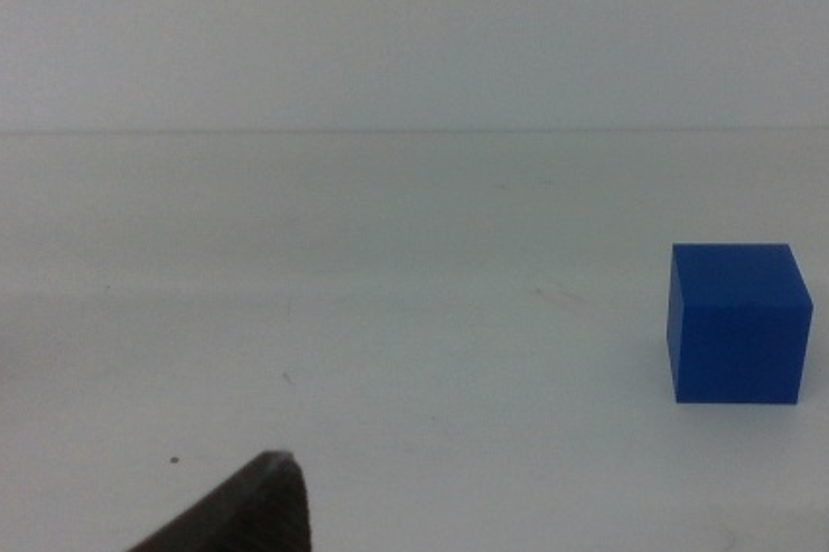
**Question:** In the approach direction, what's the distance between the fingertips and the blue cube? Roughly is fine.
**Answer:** That'd be 9 inches.

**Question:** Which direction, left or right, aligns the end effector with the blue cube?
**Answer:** Right for the blue cube.

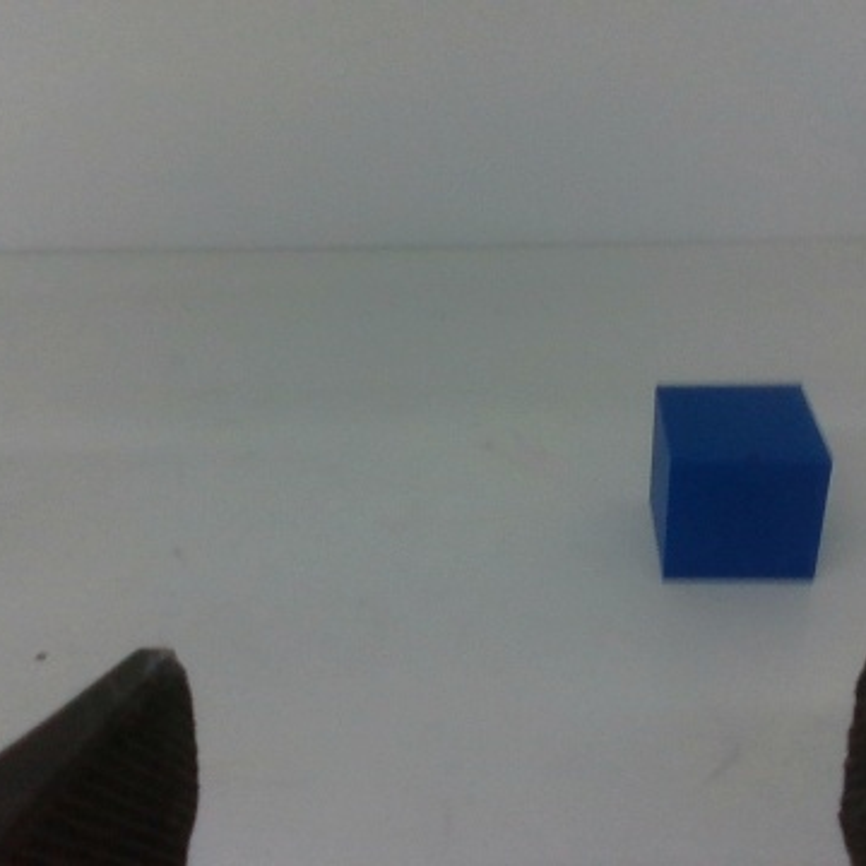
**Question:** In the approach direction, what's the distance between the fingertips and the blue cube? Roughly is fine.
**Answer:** That'd be 9 inches.

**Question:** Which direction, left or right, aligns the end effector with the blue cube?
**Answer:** Right for the blue cube.

